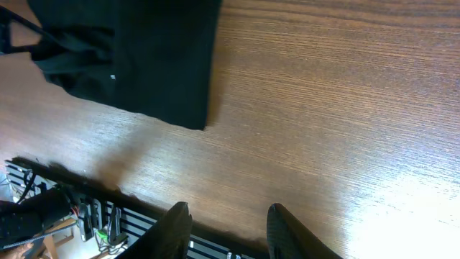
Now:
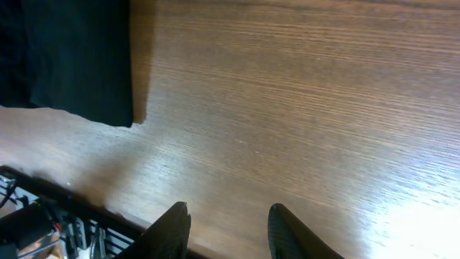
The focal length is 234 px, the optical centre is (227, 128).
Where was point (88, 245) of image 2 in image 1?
[104, 225]
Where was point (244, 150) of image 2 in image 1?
[247, 132]
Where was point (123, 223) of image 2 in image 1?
[137, 204]
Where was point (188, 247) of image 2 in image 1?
[197, 220]
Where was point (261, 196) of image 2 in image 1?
[261, 170]
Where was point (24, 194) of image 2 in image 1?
[42, 181]
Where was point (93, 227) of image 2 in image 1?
[109, 208]
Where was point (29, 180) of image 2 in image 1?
[45, 169]
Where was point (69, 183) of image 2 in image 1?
[85, 170]
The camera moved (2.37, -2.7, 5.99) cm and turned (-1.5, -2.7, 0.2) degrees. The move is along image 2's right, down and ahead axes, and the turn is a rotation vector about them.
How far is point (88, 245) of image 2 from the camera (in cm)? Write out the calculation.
Same point in image 1: (104, 225)
Lens distortion: small
Corrected for the turn = (104, 225) rotated by (1.5, 2.7, -0.2) degrees = (119, 216)
Shift in x = 119 - 88 = 31 px
Pixels from centre = 119 - 227 = -108 px
Depth = (focal length * move right - pixels from centre * move ahead) / shift = (234 * 2.37 - (-108) * 5.99) / 31 = (554.58 - (-646.92)) / 31 = 1201.5 / 31 = 38.8 cm
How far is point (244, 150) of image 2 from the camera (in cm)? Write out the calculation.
Same point in image 1: (247, 132)
Lens distortion: small
Corrected for the turn = (247, 132) rotated by (1.5, 2.7, -0.2) degrees = (258, 126)
Shift in y = 126 - 150 = -24 px
Pixels from centre = 126 - 128 = -2 px
Depth = (focal length * move down - pixels from centre * move ahead) / shift = (234 * (-2.7) - (-2) * 5.99) / (-24) = (-631.8 - (-11.98)) / (-24) = -619.82 / (-24) = 25.8 cm
